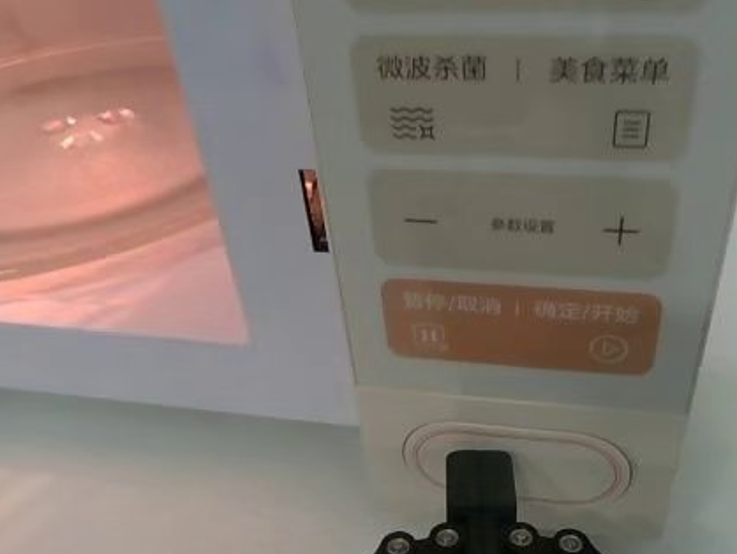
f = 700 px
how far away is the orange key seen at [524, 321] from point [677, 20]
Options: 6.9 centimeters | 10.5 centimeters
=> 6.9 centimeters
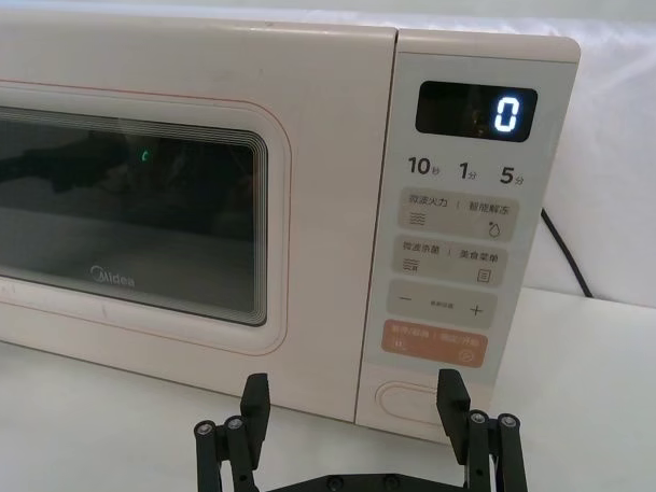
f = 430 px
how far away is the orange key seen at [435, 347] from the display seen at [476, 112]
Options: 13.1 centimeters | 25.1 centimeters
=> 13.1 centimeters
